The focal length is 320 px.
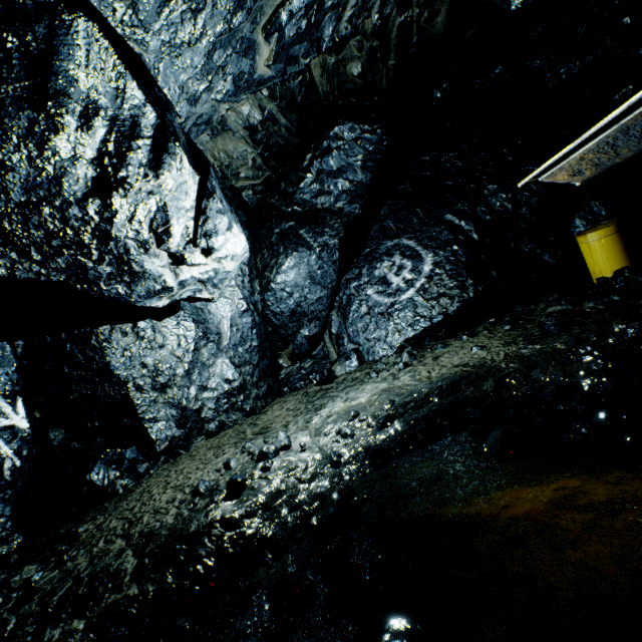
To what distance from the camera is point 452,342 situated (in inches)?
278

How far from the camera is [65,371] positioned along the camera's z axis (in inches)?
205

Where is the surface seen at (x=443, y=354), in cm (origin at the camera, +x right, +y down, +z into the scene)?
(252, 69, 658)

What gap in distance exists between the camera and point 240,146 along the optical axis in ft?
24.0

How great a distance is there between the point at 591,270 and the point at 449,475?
668cm

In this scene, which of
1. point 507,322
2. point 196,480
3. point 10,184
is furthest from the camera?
point 507,322

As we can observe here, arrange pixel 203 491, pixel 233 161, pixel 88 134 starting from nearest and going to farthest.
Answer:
pixel 88 134, pixel 203 491, pixel 233 161

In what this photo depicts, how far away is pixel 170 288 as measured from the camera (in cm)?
416

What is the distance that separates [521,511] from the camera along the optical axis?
8.26 feet

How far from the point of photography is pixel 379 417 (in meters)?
4.75

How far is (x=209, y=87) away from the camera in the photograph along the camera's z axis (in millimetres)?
4547

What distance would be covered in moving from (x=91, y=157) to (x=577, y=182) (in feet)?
12.5

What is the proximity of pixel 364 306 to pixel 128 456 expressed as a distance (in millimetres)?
6104

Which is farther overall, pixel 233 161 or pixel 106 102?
pixel 233 161

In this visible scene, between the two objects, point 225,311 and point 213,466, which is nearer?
point 213,466

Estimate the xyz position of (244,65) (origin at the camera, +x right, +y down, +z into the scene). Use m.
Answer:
(-1.11, -3.69, 4.64)

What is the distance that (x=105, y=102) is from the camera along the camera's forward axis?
2494 millimetres

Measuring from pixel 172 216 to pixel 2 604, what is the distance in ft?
14.2

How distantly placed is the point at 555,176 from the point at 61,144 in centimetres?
364

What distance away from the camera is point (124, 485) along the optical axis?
5355 mm

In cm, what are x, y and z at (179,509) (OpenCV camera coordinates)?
(-177, 235, 401)

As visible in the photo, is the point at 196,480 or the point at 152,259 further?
the point at 196,480

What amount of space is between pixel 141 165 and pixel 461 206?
7.38m
